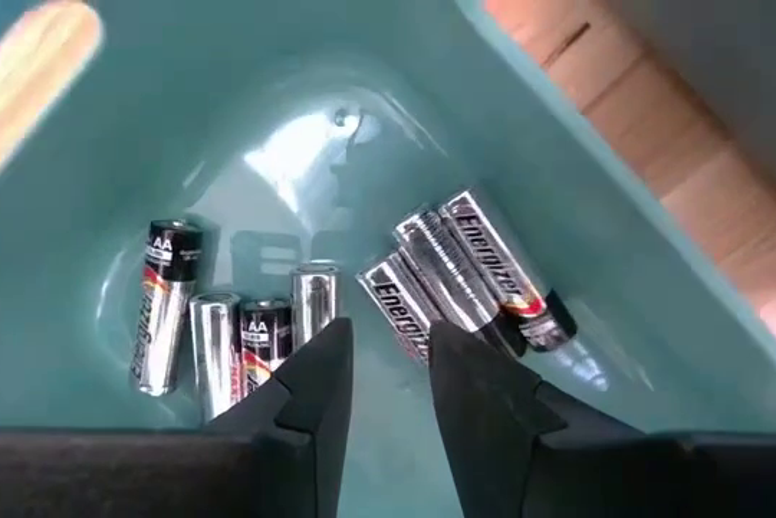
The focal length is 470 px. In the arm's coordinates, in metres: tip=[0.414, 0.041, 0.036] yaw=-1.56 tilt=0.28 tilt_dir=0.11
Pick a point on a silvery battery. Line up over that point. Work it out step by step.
Silvery battery: at (315, 294)
Spot straight below the gripper: (390, 331)
Gap right in the picture: about -0.020 m
Gap up in the picture: about 0.010 m
Picture right, in the arm's axes = (cos(yaw), sin(yaw)) = (cos(-1.56), sin(-1.56)) = (0.011, -1.000)
Picture up, in the arm's axes = (-sin(yaw), cos(yaw)) = (1.000, 0.011)
Move = gap right * picture right + gap up * picture up = -0.020 * (0.011, -1.000) + 0.010 * (1.000, 0.011) = (0.010, 0.020) m
Target = tip + move = (0.414, 0.041) + (0.010, 0.020) = (0.424, 0.061) m
Length of the move = sqrt(0.010^2 + 0.020^2) = 0.022 m
Already lined up (within 0.02 m)? 0.022 >= 0.02, so no
